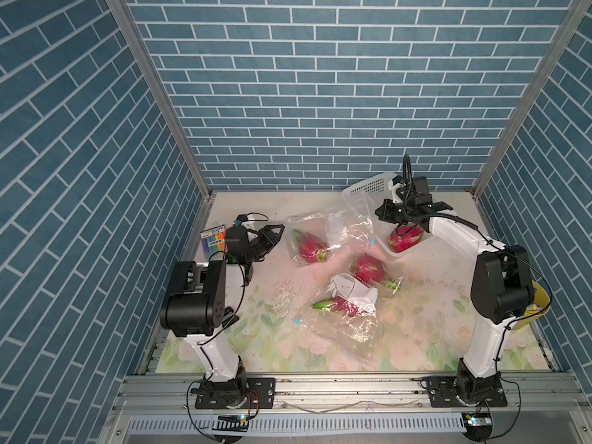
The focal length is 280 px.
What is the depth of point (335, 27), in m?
0.785
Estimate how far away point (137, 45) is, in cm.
79.7
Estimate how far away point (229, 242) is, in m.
0.755
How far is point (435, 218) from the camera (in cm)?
67.1
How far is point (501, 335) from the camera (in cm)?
57.2
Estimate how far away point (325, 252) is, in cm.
94.9
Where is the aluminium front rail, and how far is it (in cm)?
(391, 410), 73.2 cm
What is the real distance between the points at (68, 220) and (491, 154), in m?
1.329
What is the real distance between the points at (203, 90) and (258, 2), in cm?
32.4
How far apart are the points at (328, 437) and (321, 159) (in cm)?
89.0
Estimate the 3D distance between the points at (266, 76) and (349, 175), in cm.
50.0
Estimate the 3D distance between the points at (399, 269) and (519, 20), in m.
0.809
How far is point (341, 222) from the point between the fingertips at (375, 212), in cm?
13.8
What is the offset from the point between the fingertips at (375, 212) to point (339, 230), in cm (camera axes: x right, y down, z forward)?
-11.8, 6.1, 5.7
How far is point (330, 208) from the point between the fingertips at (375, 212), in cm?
16.3
